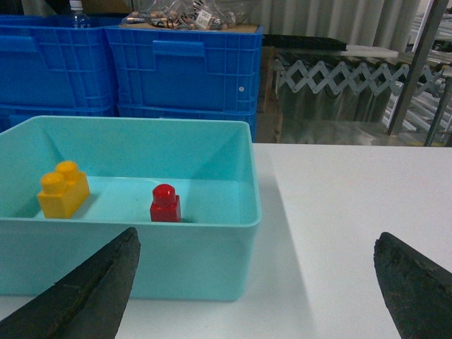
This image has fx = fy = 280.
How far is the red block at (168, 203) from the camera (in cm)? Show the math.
Real span ≈ 3.1 cm
Endpoints: (152, 203), (179, 203)
Apparent span = 179 - 152 = 27 px
Depth = focal length · real span / apparent span = 280 · 3.1 / 27 = 32.1 cm
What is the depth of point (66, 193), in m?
0.34
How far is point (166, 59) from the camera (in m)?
0.57
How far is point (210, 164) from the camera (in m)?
0.43
